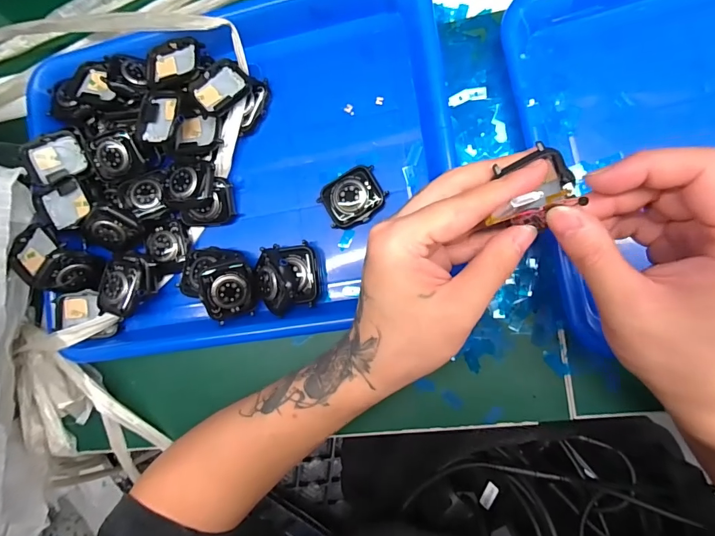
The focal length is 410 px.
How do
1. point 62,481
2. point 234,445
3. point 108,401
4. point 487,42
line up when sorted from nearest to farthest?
point 234,445 → point 487,42 → point 108,401 → point 62,481

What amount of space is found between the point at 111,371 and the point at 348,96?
30.2 cm

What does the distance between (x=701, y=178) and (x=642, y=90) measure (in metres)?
0.153

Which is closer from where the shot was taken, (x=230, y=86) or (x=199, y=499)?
(x=199, y=499)

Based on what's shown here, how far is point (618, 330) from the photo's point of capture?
0.191m

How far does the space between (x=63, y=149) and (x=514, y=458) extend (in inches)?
18.12

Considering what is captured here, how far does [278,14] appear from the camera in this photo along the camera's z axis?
30.4cm

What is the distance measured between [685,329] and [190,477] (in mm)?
290

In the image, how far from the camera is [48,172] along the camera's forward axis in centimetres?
33.0

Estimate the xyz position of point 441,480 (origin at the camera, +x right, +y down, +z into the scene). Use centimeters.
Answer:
(7.5, 18.8, 36.2)

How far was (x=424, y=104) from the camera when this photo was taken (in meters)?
0.295

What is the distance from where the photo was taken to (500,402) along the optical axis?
294 mm

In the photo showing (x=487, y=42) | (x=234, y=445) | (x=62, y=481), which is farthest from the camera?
(x=62, y=481)

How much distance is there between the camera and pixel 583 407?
0.922ft

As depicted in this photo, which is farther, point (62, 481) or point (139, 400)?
point (62, 481)

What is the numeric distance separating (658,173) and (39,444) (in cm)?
47.8

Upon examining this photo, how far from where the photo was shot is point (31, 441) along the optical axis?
1.150ft

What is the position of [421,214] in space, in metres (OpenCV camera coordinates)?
(0.031, -0.026, 0.195)

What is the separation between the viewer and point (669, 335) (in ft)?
0.583

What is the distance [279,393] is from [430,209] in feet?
0.469

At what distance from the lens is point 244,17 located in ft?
0.985

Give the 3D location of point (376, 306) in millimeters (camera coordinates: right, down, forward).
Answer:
(9, 20, 206)

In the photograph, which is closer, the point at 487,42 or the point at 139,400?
the point at 487,42
